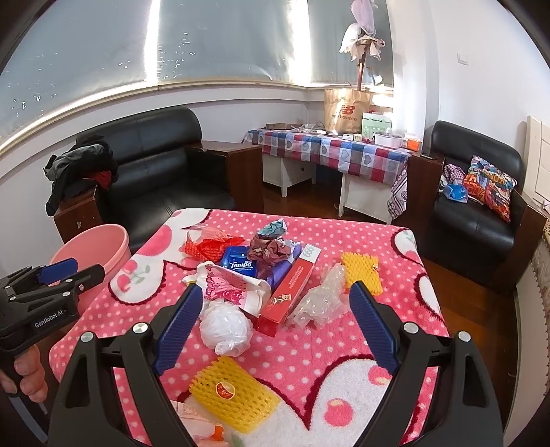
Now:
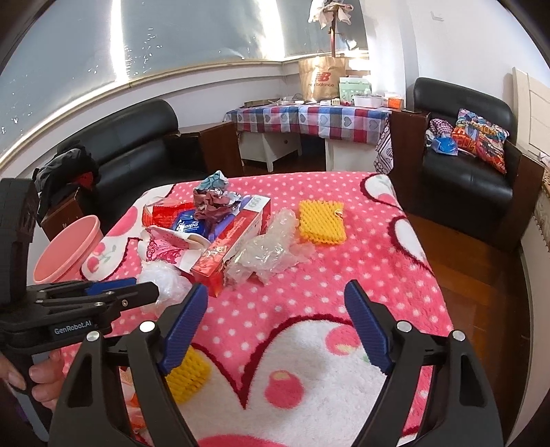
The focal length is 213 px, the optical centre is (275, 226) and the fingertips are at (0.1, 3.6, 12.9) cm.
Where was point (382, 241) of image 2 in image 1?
[409, 295]
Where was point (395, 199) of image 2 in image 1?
[418, 255]
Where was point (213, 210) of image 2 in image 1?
[275, 258]
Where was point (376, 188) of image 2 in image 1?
[404, 244]
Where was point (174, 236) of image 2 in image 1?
[237, 277]
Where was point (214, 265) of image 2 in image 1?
[282, 313]
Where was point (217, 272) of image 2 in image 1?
[284, 319]
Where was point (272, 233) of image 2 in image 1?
[327, 286]
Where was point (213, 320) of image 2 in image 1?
[273, 358]
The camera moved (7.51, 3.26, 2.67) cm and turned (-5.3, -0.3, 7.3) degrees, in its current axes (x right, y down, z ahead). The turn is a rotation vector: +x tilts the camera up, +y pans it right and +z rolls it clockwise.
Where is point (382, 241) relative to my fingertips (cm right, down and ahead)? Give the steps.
In image 1: (409, 295)
Lens distortion: too large to triangulate
Estimated depth ≈ 22.3 cm
Right of the camera ≈ 12.3 cm
Down from the camera ≈ 1.7 cm
From the fingertips = (right, down, depth) - fingertips = (12.3, 1.7, 22.3) - (0.1, 3.6, 12.9) = (12.2, -1.9, 9.4) cm
Between the fingers? no
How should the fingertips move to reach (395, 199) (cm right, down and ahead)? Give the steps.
In image 1: (418, 255)
Lens distortion: too large to triangulate
Estimated depth ≈ 28.3 cm
Right of the camera ≈ 18.1 cm
Down from the camera ≈ -4.2 cm
From the fingertips = (right, down, depth) - fingertips = (18.1, -4.2, 28.3) - (0.1, 3.6, 12.9) = (18.0, -7.8, 15.4) cm
Between the fingers? no
